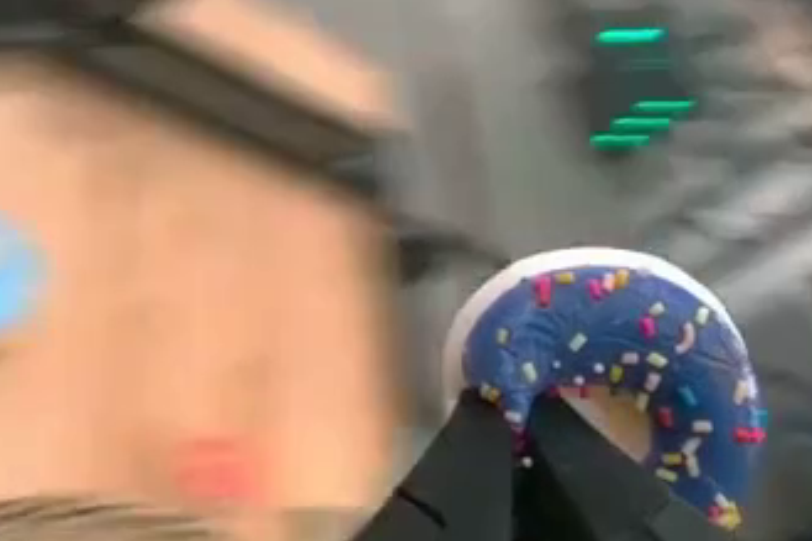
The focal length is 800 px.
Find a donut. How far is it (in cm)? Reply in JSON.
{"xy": [593, 317], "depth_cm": 10.7}
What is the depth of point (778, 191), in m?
2.73
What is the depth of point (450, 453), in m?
0.09
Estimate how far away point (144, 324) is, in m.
0.48
